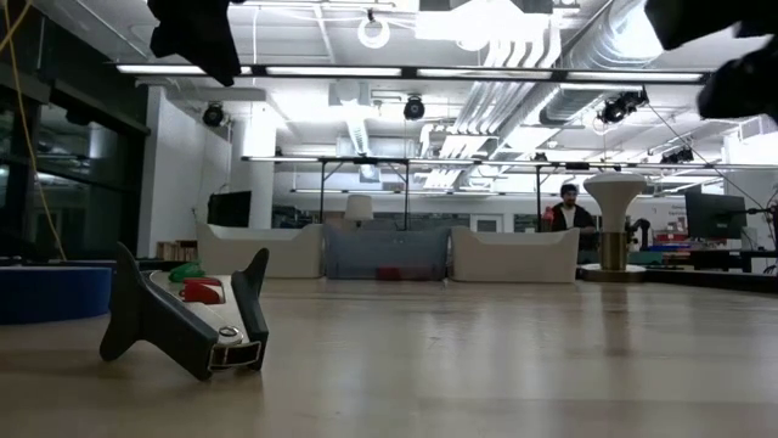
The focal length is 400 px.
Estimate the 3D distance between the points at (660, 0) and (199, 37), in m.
0.387
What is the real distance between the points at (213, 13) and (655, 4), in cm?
38.3
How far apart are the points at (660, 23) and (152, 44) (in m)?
0.496
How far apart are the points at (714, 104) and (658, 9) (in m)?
0.090
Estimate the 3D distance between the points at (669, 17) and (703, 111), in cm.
9.8
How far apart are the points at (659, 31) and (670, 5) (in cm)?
2.1
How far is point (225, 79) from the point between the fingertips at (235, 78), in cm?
1.5
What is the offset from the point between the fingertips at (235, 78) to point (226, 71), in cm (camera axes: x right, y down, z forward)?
-1.3, -1.1, 0.9
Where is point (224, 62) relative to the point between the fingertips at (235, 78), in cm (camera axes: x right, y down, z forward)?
-0.3, -0.9, -2.2
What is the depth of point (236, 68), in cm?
41.4
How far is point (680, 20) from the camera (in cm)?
24.0
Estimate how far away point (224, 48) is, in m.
0.404
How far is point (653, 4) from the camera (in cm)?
25.5
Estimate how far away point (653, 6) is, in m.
0.256
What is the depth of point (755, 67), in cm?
25.3
